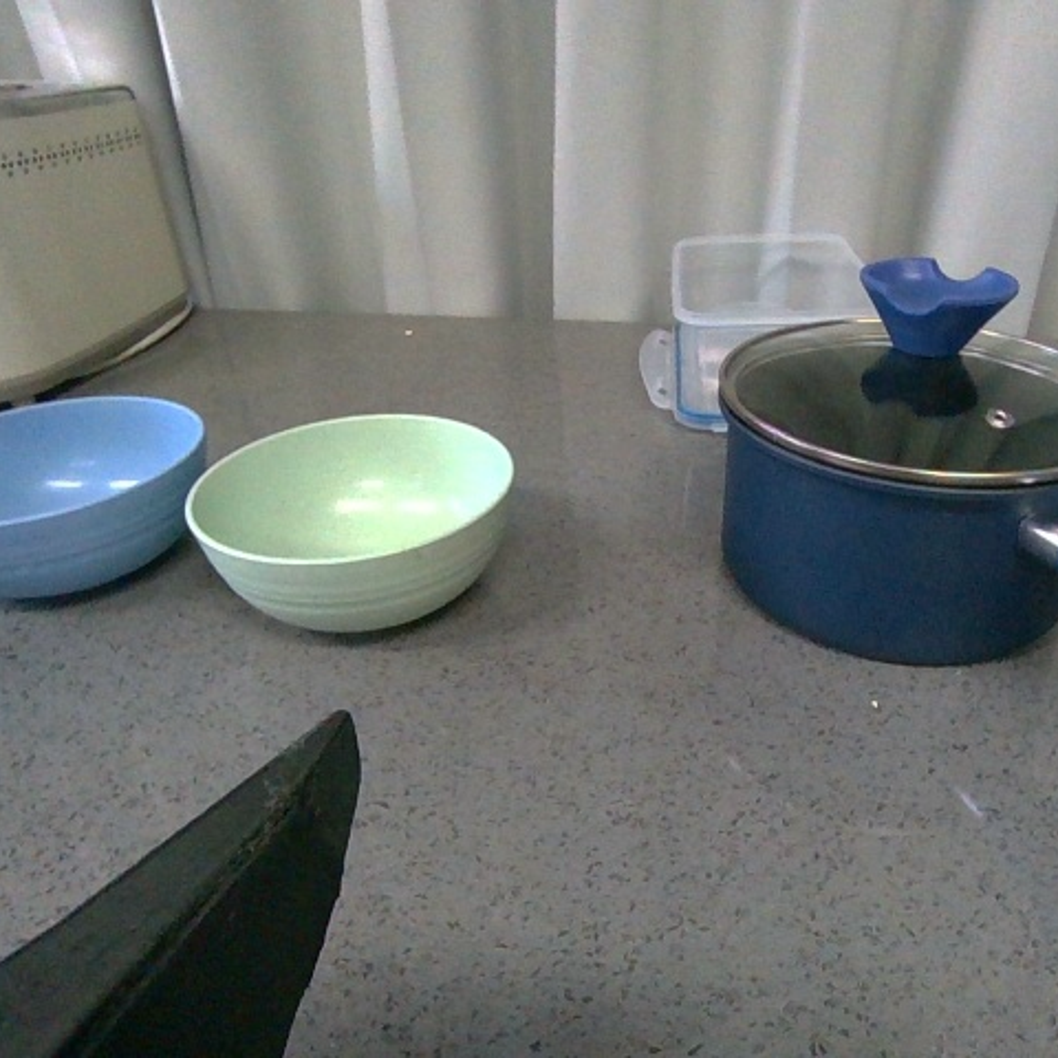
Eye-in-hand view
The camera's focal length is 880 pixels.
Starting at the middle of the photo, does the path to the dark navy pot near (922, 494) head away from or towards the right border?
towards

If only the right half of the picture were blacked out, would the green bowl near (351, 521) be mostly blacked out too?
no

